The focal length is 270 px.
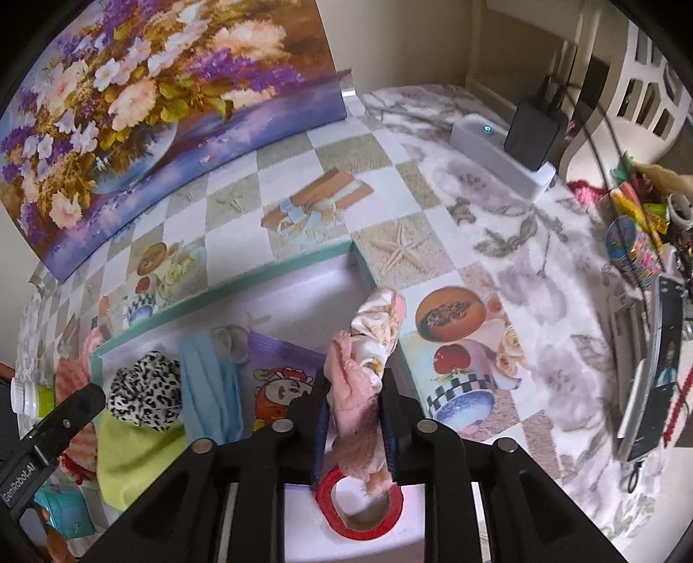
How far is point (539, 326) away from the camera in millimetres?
166

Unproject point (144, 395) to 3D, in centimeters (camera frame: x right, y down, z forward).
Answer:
(-14.8, 6.4, 13.9)

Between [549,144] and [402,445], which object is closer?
[402,445]

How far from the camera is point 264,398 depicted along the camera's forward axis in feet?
0.428

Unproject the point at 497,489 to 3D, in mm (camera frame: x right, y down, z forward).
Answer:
(41, 51, 52)

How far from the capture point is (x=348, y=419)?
98 mm

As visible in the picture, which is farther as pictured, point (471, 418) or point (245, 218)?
point (245, 218)

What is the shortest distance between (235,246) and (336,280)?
10.4 centimetres

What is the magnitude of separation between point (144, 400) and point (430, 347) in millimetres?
210

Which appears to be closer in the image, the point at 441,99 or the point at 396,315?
the point at 396,315

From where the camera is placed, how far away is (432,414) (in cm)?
15.8

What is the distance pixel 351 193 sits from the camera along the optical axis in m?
0.226

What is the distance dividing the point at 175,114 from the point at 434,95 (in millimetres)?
350

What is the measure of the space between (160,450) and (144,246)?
24.0 cm

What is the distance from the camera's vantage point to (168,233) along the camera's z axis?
0.247m

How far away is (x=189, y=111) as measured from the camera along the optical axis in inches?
8.09

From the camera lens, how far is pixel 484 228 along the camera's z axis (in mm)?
200

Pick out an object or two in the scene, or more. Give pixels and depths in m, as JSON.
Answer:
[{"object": "pink cloth", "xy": [355, 399], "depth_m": 0.100}]
